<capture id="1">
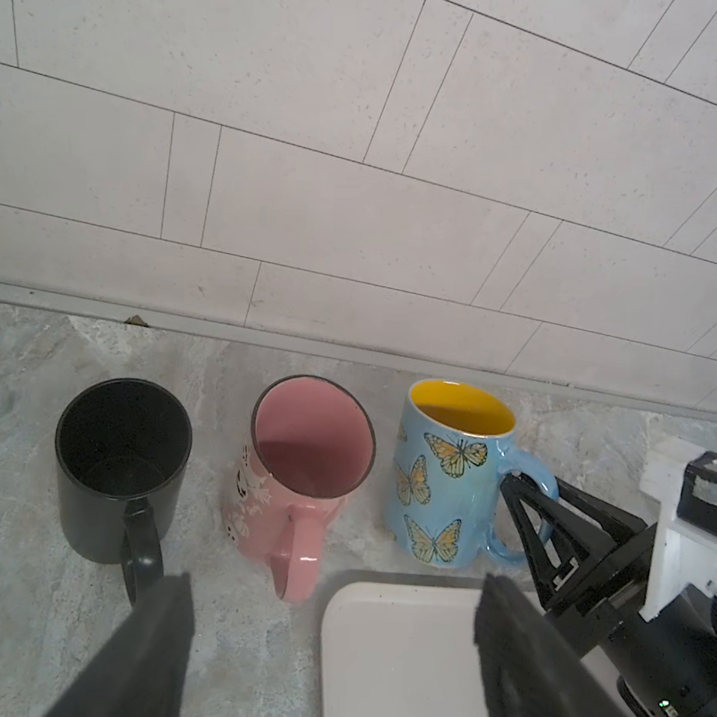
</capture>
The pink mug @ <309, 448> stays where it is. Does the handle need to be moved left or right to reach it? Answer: right
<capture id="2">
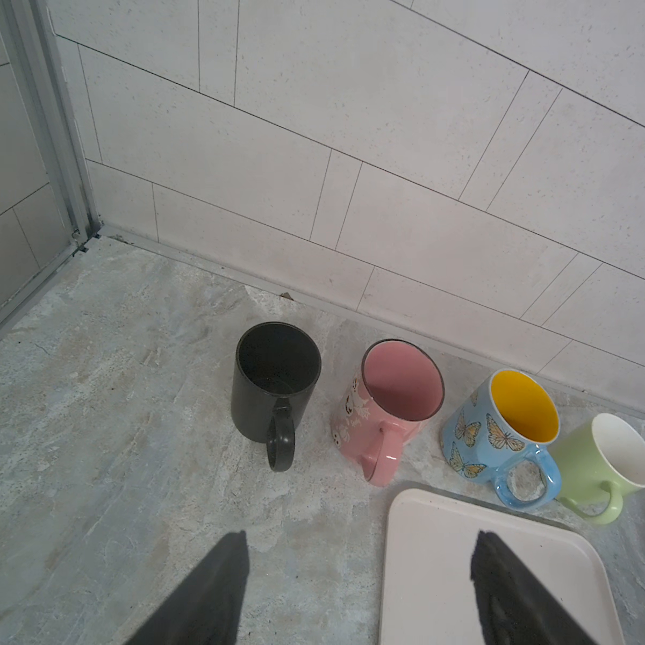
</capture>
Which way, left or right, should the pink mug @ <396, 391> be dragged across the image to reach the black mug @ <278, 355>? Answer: left
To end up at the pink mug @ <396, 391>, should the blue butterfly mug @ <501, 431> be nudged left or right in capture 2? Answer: left
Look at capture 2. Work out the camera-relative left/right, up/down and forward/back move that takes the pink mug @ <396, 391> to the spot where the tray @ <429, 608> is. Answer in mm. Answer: right by 26 / down by 187 / back by 55
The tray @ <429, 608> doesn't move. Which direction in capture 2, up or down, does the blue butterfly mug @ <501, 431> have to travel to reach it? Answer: down
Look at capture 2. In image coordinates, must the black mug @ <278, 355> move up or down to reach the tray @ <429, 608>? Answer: down
